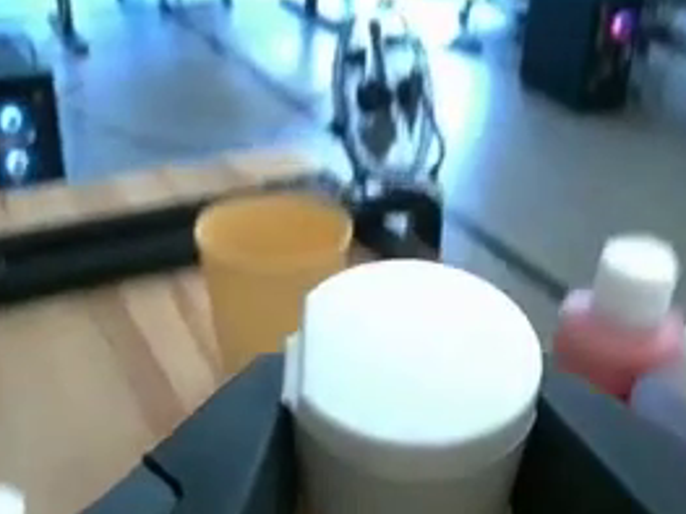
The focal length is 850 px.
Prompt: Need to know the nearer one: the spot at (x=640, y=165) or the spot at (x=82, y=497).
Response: spot at (x=82, y=497)

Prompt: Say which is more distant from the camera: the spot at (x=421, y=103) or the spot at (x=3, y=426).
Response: spot at (x=421, y=103)

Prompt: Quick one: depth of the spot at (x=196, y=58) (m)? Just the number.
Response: 3.66

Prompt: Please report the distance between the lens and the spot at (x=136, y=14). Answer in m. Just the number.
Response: 4.30

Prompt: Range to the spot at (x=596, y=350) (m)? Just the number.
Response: 0.30

